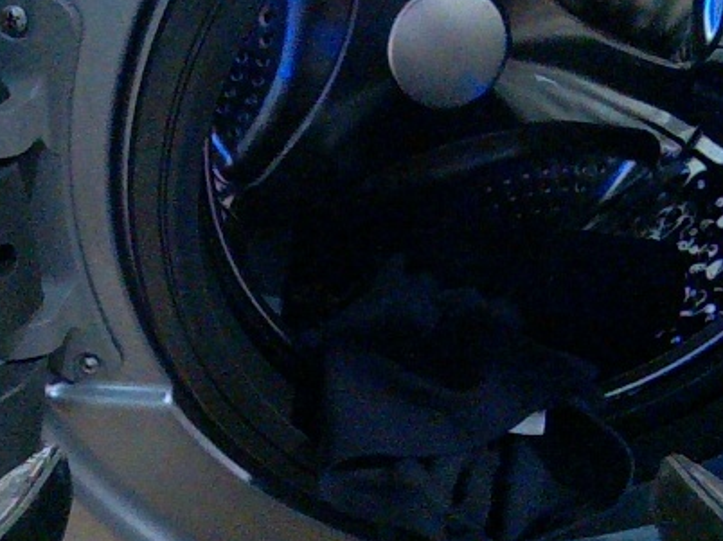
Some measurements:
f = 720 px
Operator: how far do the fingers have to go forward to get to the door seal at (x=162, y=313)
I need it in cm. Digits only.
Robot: 20.7
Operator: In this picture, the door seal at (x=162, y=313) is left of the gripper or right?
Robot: left
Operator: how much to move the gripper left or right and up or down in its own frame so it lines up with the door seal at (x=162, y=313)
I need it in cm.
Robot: left 6.6, then down 8.4
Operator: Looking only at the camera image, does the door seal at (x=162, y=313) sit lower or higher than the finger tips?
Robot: higher
